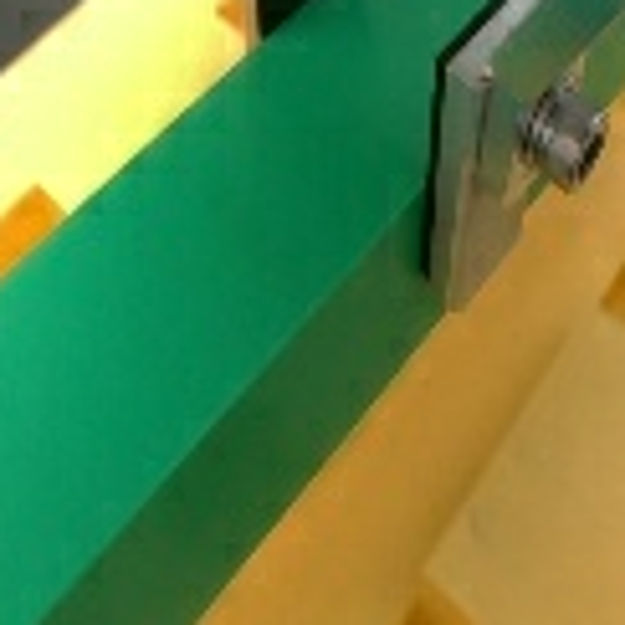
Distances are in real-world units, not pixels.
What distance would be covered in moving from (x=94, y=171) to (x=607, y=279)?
0.472ft

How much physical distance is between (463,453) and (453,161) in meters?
0.094

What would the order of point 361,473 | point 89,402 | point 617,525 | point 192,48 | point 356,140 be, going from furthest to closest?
point 192,48 > point 361,473 > point 617,525 > point 356,140 > point 89,402

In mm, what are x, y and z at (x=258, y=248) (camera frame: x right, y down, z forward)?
(-8, -7, 118)

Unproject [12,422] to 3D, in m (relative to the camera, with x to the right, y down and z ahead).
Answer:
(-0.039, 0.011, 0.105)

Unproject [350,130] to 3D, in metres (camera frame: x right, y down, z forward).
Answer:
(0.006, -0.022, 0.129)

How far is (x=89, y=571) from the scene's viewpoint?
9.6 cm

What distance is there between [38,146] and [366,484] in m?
0.121

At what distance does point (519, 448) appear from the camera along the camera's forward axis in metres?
0.182

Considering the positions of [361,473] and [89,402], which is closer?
[89,402]

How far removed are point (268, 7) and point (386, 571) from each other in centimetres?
9.7

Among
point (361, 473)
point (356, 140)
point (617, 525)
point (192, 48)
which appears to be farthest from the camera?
point (192, 48)

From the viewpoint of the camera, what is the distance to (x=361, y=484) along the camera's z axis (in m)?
0.192

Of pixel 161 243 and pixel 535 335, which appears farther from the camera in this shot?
pixel 535 335

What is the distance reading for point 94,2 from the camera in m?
0.261

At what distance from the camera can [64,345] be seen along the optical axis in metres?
0.111

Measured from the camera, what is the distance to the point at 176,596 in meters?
0.114

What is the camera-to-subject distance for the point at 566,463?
0.587 ft

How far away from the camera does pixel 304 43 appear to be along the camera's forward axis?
0.139 m

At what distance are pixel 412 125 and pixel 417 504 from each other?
0.083m

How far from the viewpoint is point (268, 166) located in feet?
0.414

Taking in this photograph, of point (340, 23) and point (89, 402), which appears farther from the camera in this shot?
point (340, 23)

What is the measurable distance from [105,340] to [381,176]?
4.5cm
